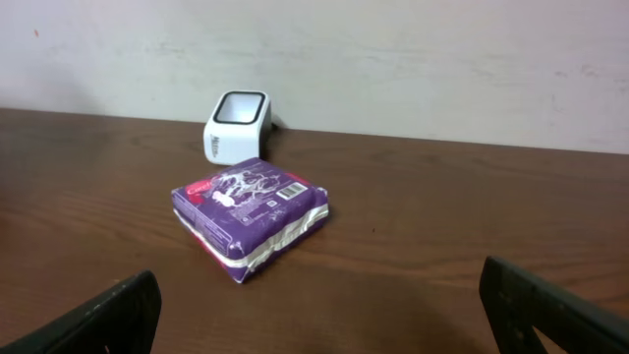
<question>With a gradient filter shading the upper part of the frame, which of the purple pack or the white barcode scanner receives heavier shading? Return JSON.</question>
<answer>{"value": "the white barcode scanner"}</answer>
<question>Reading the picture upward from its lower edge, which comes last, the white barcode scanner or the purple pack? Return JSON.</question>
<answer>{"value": "the white barcode scanner"}</answer>
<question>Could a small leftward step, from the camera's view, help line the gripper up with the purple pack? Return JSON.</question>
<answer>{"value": "yes"}</answer>
